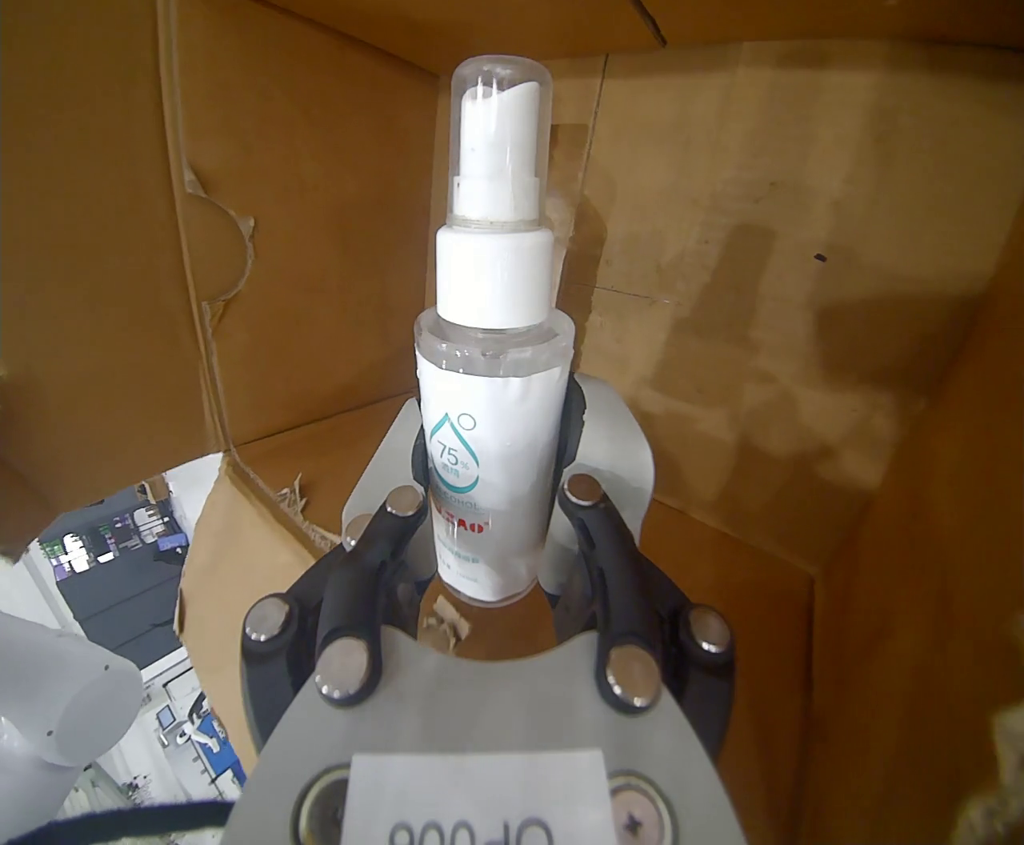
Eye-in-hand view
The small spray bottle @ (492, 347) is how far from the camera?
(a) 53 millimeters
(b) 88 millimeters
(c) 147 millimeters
(b) 88 millimeters
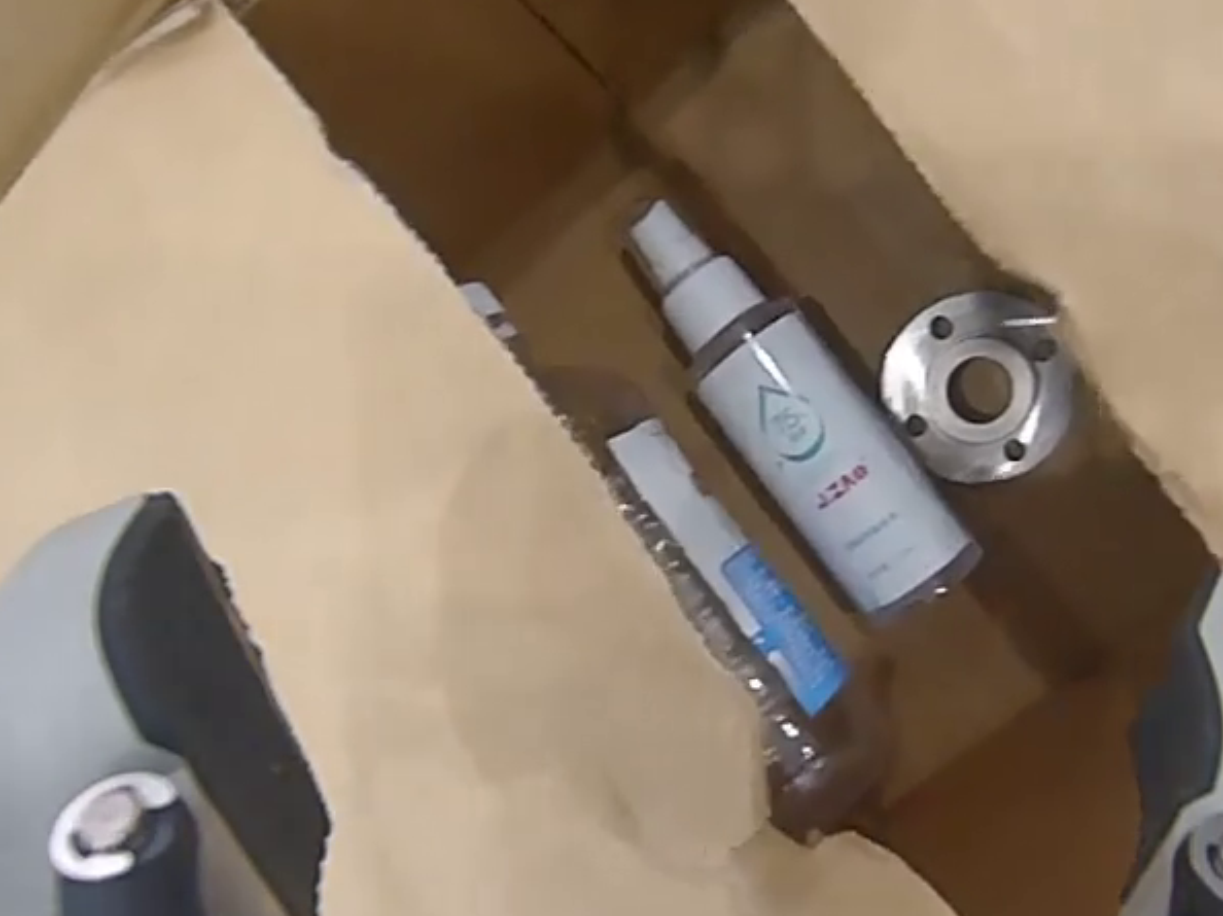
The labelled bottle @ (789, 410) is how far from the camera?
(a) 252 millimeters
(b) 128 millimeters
(a) 252 millimeters
